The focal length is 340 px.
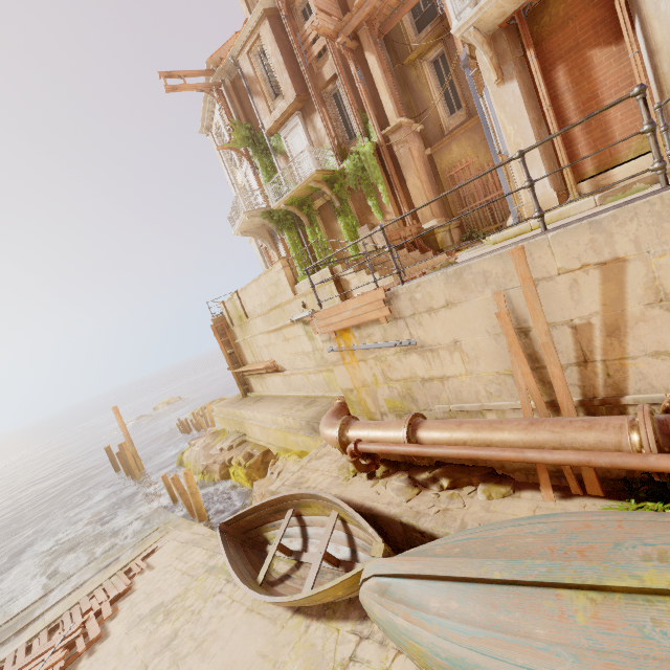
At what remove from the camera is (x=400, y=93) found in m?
14.7

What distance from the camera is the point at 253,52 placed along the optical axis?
55.6ft

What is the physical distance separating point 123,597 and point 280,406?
7.72 meters

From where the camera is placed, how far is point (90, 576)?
1259 centimetres

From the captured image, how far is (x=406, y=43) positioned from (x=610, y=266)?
15819mm

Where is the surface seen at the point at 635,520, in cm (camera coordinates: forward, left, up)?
(281, -253, -156)

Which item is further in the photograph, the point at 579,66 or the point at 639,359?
the point at 579,66

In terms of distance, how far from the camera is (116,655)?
7.08 m

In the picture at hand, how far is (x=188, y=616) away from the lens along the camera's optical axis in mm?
7012

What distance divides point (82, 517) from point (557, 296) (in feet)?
97.8

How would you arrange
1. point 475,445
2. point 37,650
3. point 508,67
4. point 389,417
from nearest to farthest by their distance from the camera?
point 475,445, point 389,417, point 508,67, point 37,650

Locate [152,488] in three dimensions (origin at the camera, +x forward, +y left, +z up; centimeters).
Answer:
(2270, 1238, -1039)

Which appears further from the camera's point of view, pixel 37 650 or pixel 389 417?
pixel 37 650

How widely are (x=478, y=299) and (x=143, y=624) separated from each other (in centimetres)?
1006

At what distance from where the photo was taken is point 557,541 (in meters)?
2.93

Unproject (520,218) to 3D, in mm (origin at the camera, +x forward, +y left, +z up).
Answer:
(9320, -5170, 3248)

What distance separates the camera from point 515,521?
3.42 m

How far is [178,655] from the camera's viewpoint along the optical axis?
599 centimetres

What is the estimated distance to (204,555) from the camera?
972 cm

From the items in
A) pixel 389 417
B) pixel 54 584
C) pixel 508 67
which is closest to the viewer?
pixel 389 417

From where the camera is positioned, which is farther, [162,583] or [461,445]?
[162,583]

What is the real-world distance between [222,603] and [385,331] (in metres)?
6.41

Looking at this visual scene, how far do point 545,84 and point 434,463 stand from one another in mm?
8840
